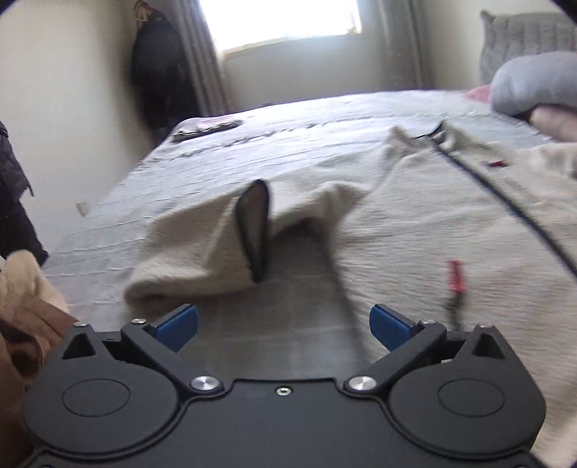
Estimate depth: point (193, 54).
67 in

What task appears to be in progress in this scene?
Folding or arranging a garment on a bed.

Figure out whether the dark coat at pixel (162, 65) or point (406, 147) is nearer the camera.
point (406, 147)

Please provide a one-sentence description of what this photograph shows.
A beige garment with dark trim lies spread out on a bed with a pale grey cover, with a window and curtains behind it and two black gripper fingers in the foreground.

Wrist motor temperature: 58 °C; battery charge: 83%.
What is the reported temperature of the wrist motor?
58 °C.

